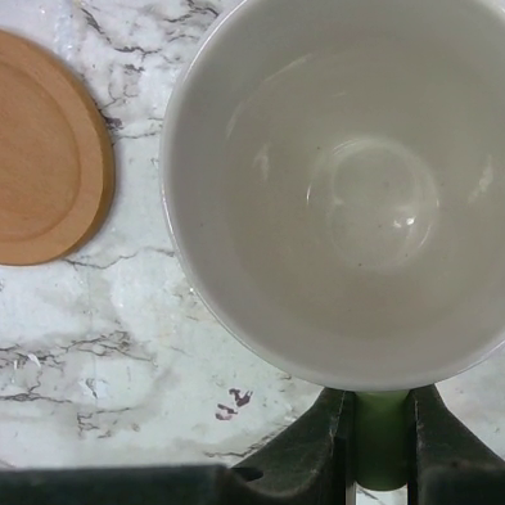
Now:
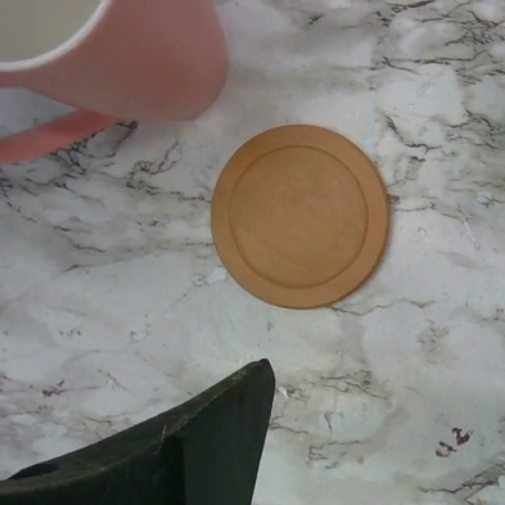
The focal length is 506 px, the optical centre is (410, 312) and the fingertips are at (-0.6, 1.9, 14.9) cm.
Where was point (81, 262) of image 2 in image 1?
out of view
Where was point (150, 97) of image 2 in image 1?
out of view
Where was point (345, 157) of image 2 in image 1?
[32, 69]
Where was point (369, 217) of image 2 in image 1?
[79, 149]
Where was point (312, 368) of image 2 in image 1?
[61, 331]
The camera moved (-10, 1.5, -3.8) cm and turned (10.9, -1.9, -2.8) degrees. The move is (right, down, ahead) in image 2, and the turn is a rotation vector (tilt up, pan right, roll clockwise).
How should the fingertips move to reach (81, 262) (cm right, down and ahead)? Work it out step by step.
Same point in image 1: out of view, so can't triangulate
Depth by eye ≈ 26.3 cm
Right of the camera ≈ -17.3 cm
Down from the camera ≈ -2.6 cm
Offset = (right, down, depth) − fingertips = (-17.3, -2.6, 26.3) − (-0.6, 1.9, 14.9) = (-16.7, -4.5, 11.4) cm
Would the fingertips close on that exact spot? no
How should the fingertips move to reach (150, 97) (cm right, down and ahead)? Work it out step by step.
Same point in image 1: out of view, so can't triangulate
Depth by eye ≈ 20.2 cm
Right of the camera ≈ -10.5 cm
Down from the camera ≈ -8.7 cm
Offset = (right, down, depth) − fingertips = (-10.5, -8.7, 20.2) − (-0.6, 1.9, 14.9) = (-9.9, -10.6, 5.3) cm
Would the fingertips close on that exact spot? no
